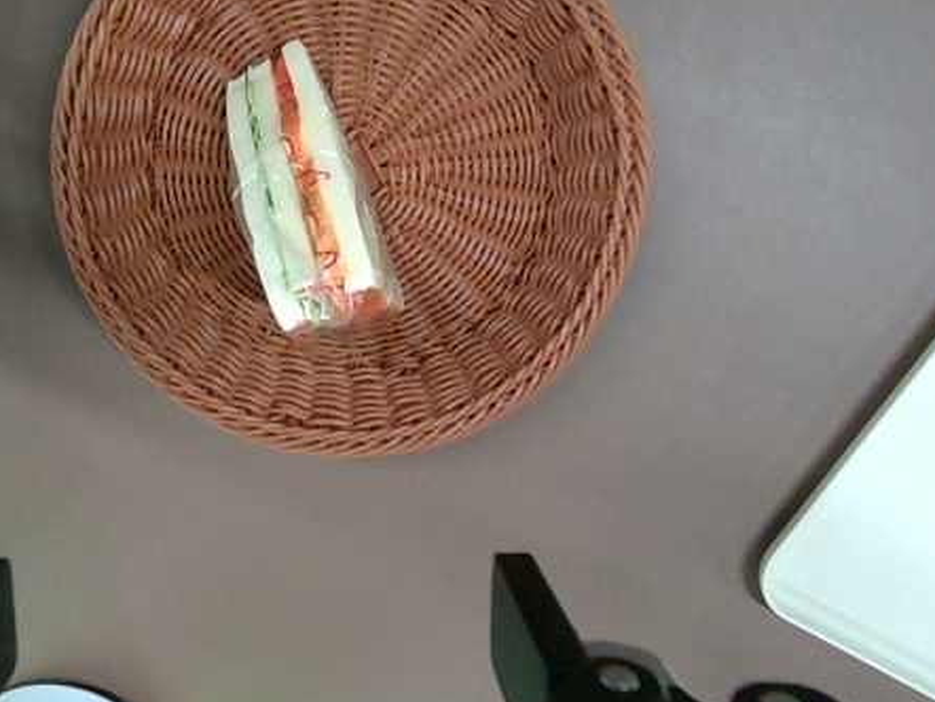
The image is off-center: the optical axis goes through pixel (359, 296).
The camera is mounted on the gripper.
<question>Where would the sandwich be in the camera's coordinate system (x forward, y right, z up)? Give x, y, z in millimeters.</question>
<answer>[362, -20, 46]</answer>
